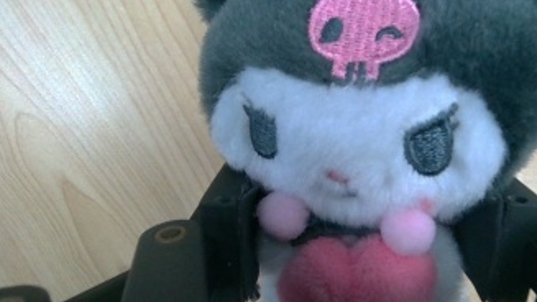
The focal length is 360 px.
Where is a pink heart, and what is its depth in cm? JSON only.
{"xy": [355, 289], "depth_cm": 6.8}
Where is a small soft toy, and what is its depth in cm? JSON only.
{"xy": [383, 63], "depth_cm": 6.4}
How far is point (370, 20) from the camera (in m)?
0.062
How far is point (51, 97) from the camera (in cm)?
18.9
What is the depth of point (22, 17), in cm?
18.6
